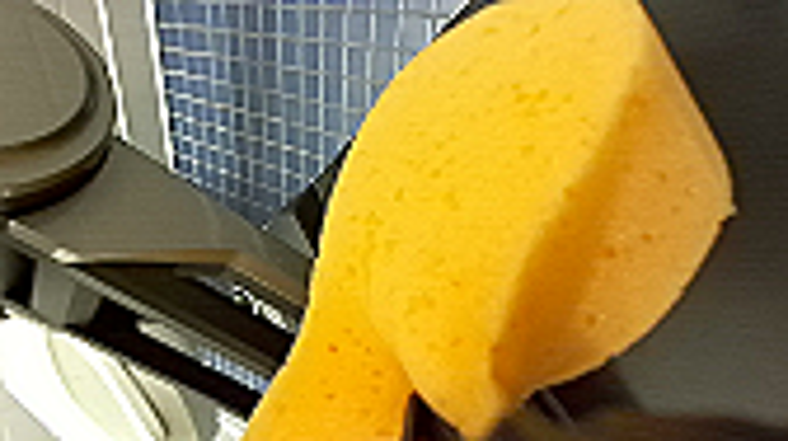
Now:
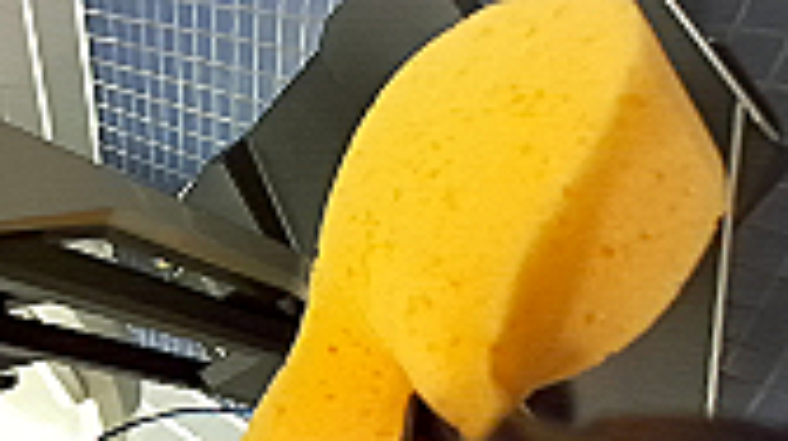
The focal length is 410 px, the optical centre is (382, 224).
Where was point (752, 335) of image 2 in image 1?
out of view
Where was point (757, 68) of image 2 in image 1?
out of view
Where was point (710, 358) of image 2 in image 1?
out of view
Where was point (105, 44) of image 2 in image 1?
[179, 78]
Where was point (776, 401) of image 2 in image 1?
out of view
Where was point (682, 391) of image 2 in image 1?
out of view
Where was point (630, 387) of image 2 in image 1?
out of view
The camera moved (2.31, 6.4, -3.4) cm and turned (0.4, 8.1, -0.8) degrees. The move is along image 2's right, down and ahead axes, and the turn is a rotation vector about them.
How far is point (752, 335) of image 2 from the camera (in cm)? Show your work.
Match in image 1: out of view, so can't triangulate
Estimated depth ≈ 52.5 cm
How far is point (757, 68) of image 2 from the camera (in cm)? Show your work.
Match in image 1: out of view, so can't triangulate
Estimated depth ≈ 44.5 cm
